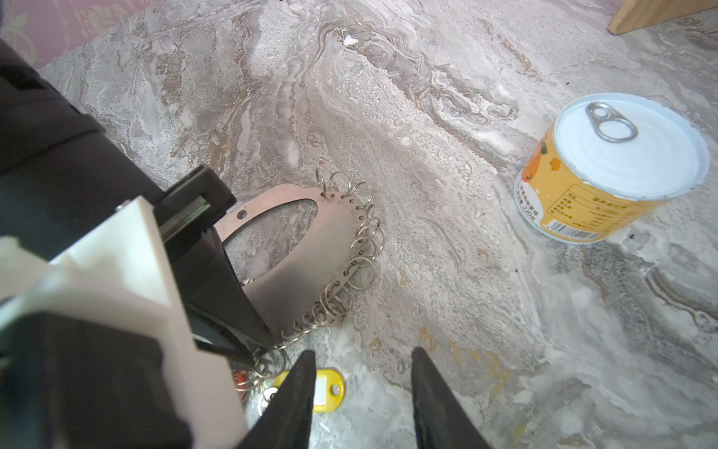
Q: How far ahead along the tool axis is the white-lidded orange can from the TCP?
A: I'd say 8.2cm.
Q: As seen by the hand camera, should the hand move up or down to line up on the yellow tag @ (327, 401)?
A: Go down.
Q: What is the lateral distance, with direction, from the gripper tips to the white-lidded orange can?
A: 15.2cm to the right, roughly.
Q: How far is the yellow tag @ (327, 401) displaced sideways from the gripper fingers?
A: Roughly 2.0cm to the left for the yellow tag @ (327, 401).
